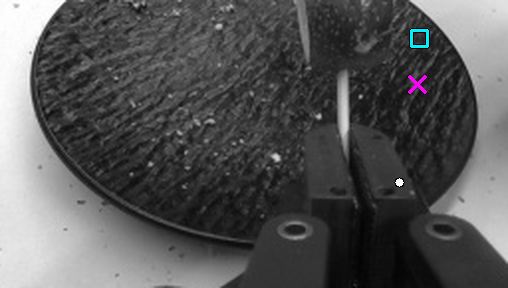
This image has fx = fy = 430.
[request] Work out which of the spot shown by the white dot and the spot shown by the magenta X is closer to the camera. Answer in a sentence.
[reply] Of the spot shown by the white dot and the spot shown by the magenta X, the camera is closer to the spot shown by the white dot.
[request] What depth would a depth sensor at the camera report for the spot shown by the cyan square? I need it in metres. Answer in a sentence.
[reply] The image puts the spot shown by the cyan square at a depth of 0.238 metres.
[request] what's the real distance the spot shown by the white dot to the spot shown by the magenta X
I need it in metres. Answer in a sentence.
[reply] The spot shown by the magenta X lies at a distance from the spot shown by the white dot of about 0.155 metres.
